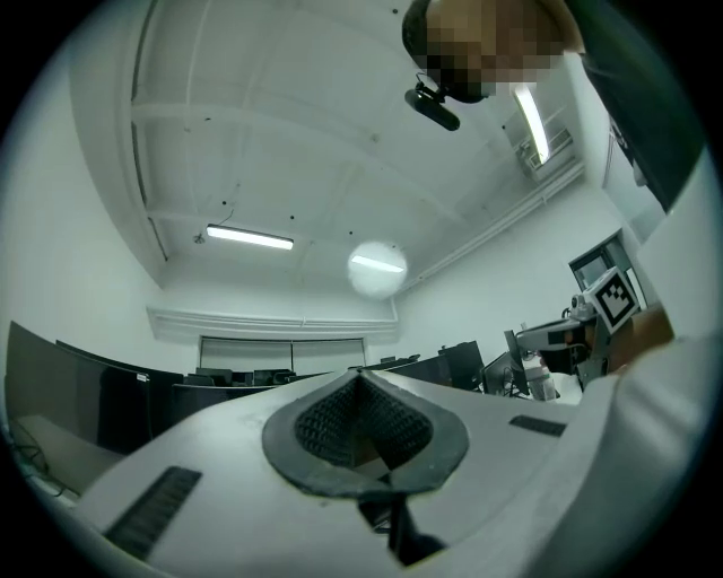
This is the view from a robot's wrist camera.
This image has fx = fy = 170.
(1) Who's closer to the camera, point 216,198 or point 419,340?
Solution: Point 216,198.
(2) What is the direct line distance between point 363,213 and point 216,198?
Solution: 2.4 meters.
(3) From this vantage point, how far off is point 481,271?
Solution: 3.1 meters.
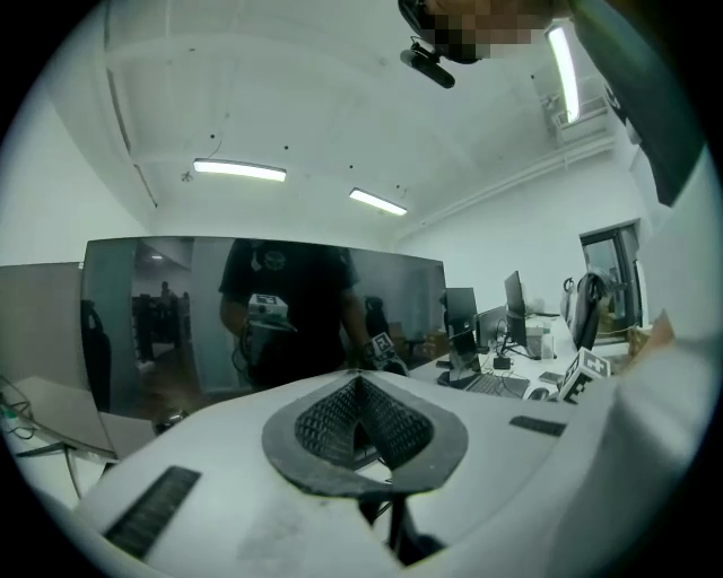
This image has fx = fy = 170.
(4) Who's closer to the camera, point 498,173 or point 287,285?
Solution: Point 287,285.
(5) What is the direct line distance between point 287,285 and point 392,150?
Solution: 3.2 meters.
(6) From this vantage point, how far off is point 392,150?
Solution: 2.3 meters.
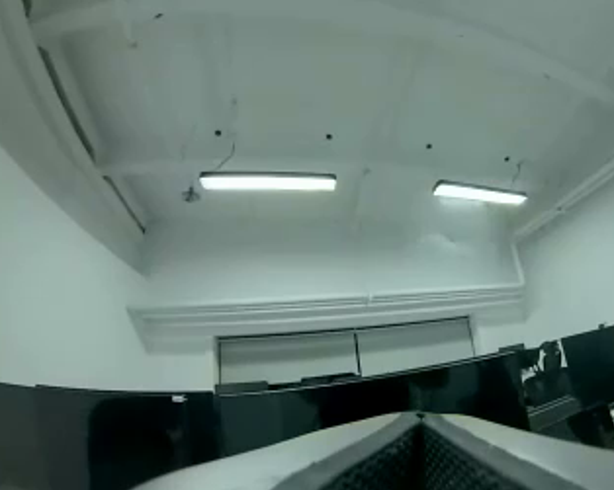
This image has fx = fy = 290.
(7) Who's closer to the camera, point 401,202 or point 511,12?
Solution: Point 511,12.
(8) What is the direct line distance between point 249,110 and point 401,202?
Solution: 2.2 meters.
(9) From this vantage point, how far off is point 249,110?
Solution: 2.8 meters.
